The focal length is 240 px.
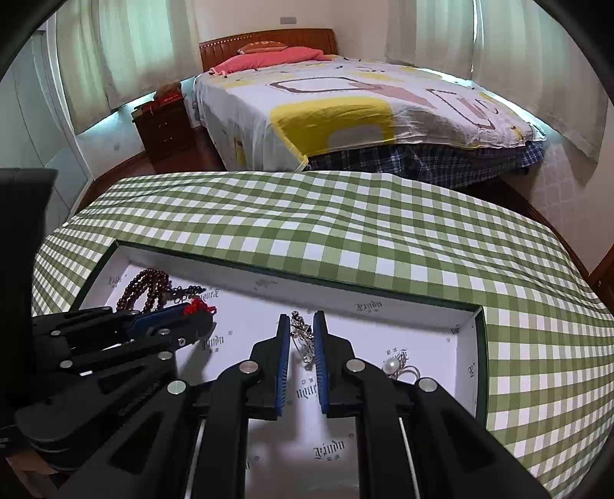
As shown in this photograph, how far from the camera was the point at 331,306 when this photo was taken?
159mm

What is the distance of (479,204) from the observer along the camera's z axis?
0.256 metres

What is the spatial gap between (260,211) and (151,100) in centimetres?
205.4

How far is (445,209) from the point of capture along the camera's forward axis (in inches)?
10.02

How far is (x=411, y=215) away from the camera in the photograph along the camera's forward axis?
252mm

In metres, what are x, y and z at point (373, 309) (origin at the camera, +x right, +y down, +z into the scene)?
(0.049, 0.031, 0.150)

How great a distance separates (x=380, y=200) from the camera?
0.882 ft

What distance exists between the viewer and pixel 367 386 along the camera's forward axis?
2.67 inches

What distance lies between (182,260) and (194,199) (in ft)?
0.462

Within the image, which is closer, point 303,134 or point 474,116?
point 303,134

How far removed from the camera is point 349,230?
212 millimetres

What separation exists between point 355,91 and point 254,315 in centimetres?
46.2

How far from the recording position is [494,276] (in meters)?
0.163

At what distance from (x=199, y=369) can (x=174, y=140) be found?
6.786 feet

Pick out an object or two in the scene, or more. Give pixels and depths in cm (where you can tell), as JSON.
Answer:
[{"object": "box", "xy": [464, 346], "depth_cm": 12.6}, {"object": "silver chain ornament", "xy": [303, 338]}, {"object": "pearl ring", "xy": [397, 367]}, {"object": "bed", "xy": [365, 111], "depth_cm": 31.3}, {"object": "dark wooden nightstand", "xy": [165, 127], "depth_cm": 145.4}]

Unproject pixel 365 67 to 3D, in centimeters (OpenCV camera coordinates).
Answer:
(31.7, -96.2, 82.1)

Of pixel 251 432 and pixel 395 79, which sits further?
pixel 395 79

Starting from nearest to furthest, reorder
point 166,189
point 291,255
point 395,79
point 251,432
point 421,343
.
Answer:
point 251,432
point 421,343
point 291,255
point 166,189
point 395,79
